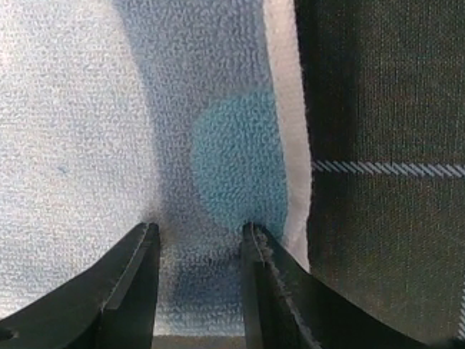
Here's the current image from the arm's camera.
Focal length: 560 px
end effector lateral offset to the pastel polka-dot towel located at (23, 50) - left: 4.5 cm
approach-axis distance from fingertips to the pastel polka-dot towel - 3.5 cm
